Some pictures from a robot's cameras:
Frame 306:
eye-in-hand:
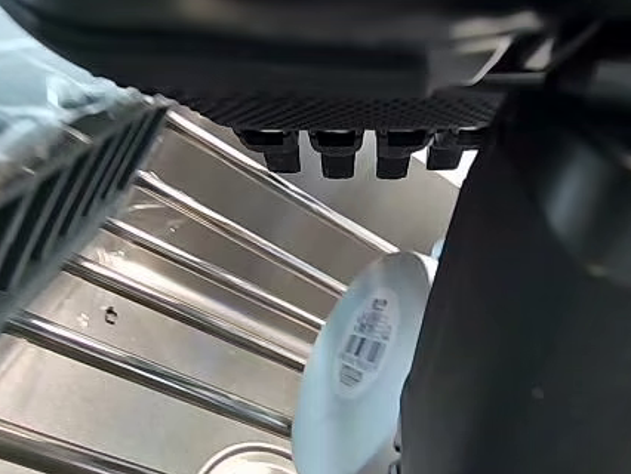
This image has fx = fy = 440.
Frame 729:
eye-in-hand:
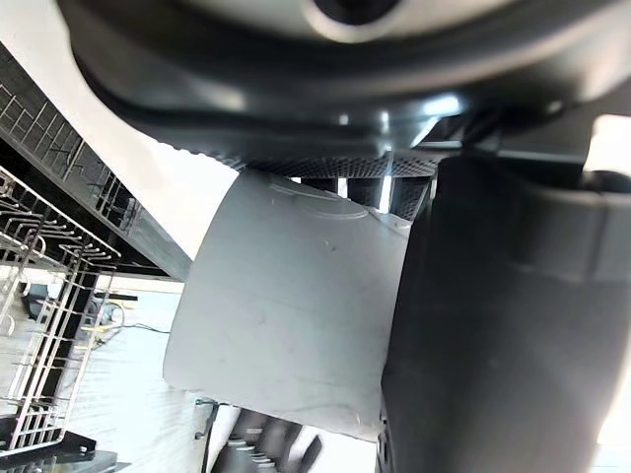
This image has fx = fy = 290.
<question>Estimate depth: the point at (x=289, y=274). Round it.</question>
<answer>It's roughly 6 cm from the lens.</answer>
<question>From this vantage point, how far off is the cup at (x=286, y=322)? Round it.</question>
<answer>Looks like 6 cm.</answer>
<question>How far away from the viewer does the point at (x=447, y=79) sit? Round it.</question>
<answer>Estimated at 5 cm.</answer>
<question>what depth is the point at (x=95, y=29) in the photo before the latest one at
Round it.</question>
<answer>Maybe 5 cm.</answer>
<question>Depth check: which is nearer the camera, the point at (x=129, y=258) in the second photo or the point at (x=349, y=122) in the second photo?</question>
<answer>The closer one is the point at (x=349, y=122) in the second photo.</answer>
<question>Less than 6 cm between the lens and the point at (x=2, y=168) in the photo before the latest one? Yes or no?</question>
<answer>No</answer>
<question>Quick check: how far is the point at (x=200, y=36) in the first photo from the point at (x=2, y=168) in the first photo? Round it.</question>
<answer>Best guess: 8 cm.</answer>
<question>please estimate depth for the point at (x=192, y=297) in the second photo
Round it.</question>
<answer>About 6 cm.</answer>
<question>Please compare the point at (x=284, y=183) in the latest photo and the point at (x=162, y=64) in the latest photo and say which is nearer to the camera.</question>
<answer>Closer: the point at (x=162, y=64) in the latest photo</answer>
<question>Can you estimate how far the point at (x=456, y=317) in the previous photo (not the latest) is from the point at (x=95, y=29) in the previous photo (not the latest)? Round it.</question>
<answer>Around 5 cm, point to point.</answer>
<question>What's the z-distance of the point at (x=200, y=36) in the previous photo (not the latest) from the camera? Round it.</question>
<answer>It's about 5 cm away.</answer>
